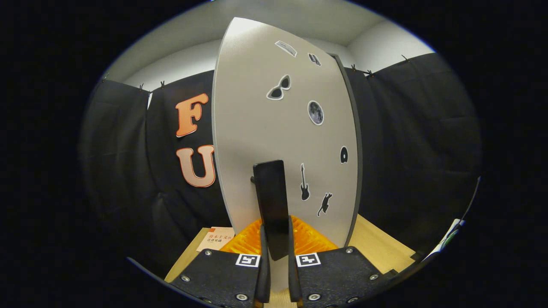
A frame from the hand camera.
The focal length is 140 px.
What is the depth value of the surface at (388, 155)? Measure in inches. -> 34.7in
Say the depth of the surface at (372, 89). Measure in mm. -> 883mm
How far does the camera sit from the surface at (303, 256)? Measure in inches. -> 2.6in
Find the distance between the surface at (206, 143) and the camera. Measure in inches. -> 30.0in
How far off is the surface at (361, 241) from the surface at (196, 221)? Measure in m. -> 1.093m
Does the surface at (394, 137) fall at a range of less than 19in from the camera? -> Nope
